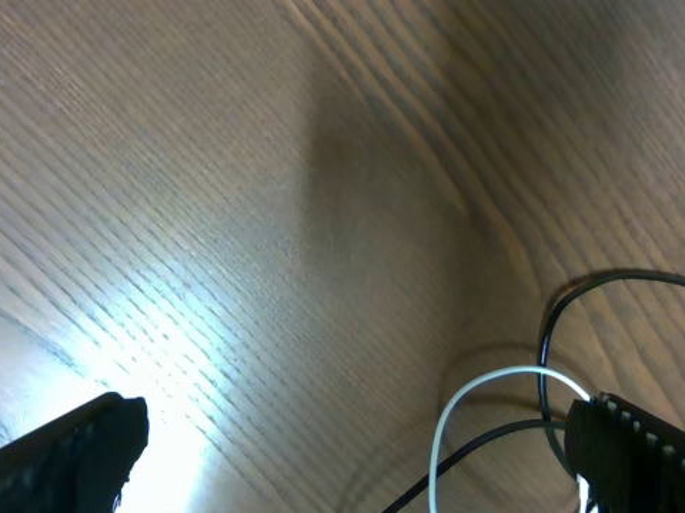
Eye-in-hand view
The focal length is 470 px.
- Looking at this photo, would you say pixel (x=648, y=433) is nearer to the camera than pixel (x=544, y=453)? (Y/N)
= Y
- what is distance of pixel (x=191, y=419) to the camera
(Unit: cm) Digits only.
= 23.9
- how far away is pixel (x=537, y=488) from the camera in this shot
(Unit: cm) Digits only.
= 26.5
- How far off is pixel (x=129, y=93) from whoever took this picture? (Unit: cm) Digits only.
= 21.9
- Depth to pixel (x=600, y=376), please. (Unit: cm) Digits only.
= 26.2
